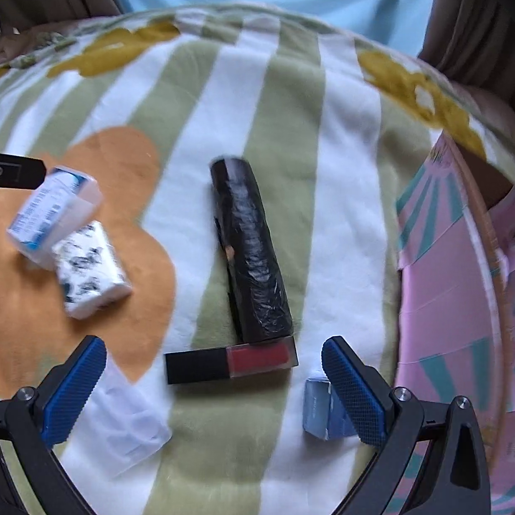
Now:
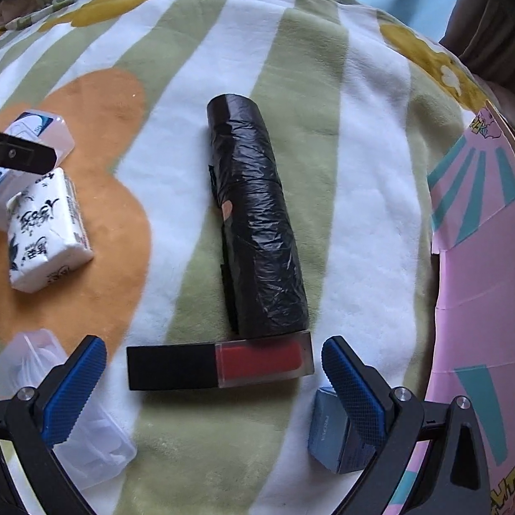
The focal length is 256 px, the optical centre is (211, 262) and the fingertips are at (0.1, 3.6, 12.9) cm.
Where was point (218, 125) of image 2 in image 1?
[219, 185]
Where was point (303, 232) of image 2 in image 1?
[286, 264]
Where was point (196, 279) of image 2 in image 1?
[210, 304]
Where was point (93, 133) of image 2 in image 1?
[117, 188]
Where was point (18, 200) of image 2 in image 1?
[64, 247]
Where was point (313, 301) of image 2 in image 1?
[297, 314]
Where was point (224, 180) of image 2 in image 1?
[227, 230]
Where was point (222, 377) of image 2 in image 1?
[232, 371]
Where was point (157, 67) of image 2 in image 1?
[165, 125]
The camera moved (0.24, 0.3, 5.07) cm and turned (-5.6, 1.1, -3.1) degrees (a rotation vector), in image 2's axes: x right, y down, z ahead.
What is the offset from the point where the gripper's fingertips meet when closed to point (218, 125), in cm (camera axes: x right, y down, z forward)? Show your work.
Same point in image 1: (219, 185)
Lens distortion: too large to triangulate
Estimated depth ≈ 13.8 cm
Right of the camera ≈ 0.4 cm
Down from the camera ≈ -8.2 cm
From the fingertips = (right, down, depth) − fingertips = (0.4, -8.2, 13.8) − (0.1, 3.6, 12.9) = (0.3, -11.8, 0.9) cm
Between the fingers? no
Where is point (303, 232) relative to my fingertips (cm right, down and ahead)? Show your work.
Same point in image 1: (286, 264)
Lens distortion: small
Without the rotation = (286, 264) rotated by (5.6, -1.1, 3.1) degrees = (281, 243)
Shift in x = 281 − 303 = -22 px
Pixels from centre = 281 − 211 = 70 px
Depth = (focal length × move right − pixels from centre × move ahead) ÷ shift = (256 × 0.24 − 70 × 5.07) ÷ (-22) = (61.44 − 354.9) ÷ (-22) = -293.46 ÷ (-22) = 13.3 cm
Right of the camera ≈ 5.1 cm
Down from the camera ≈ -1.7 cm
From the fingertips = (right, down, depth) − fingertips = (5.1, -1.7, 13.3) − (0.1, 3.6, 12.9) = (5.0, -5.3, 0.4) cm
Between the fingers? no
